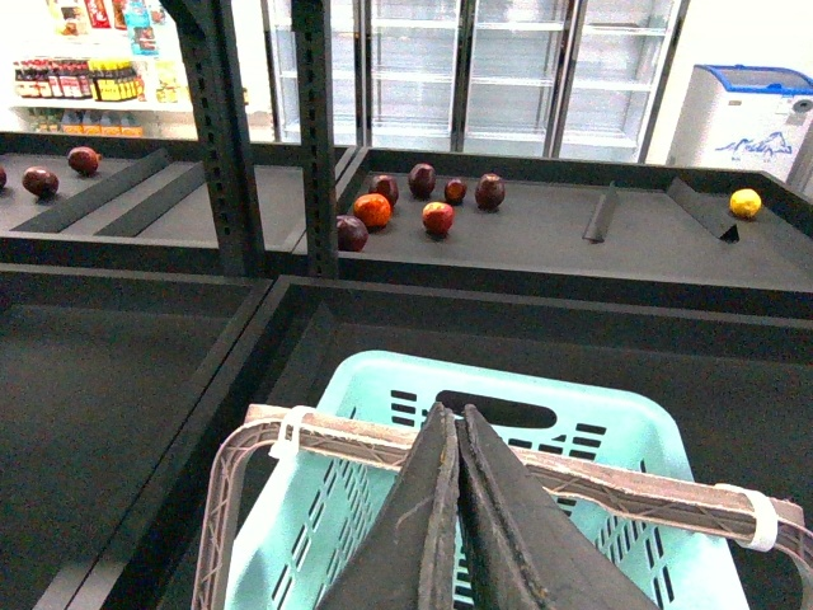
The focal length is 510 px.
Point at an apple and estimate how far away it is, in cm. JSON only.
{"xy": [438, 215], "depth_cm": 118.9}
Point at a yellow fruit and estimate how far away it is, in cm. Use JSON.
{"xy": [746, 202], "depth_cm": 134.6}
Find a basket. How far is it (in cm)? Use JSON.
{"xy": [314, 511], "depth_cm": 37.4}
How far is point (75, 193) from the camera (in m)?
1.368
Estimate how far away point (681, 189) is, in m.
1.458
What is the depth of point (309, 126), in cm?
72.1
